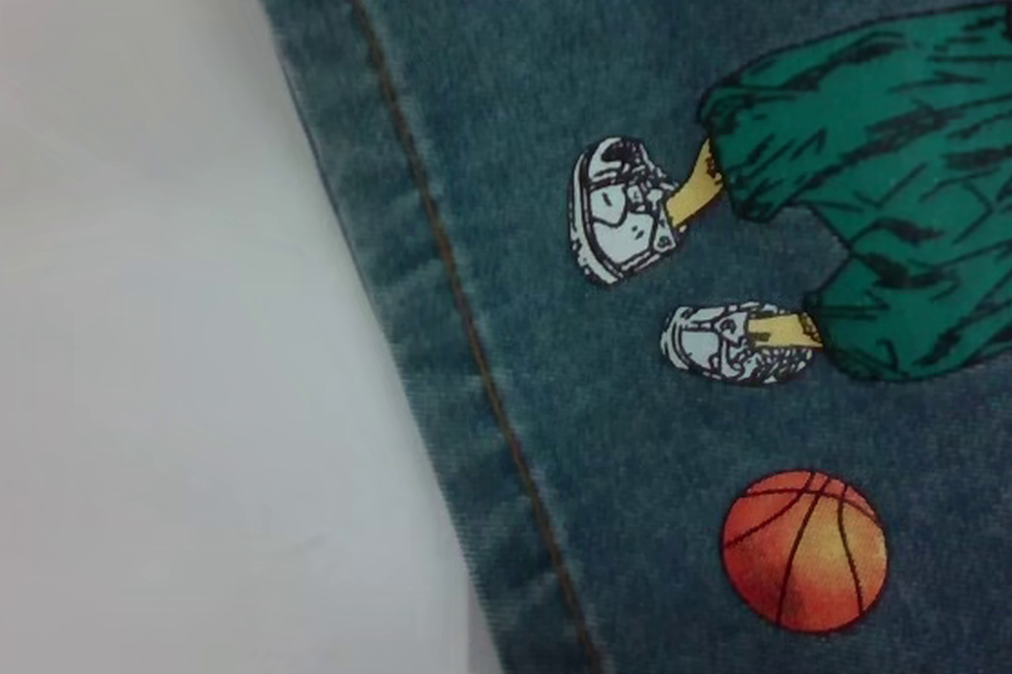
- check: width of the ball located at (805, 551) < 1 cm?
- Nope.
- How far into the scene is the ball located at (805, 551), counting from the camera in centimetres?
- 19.2 cm.
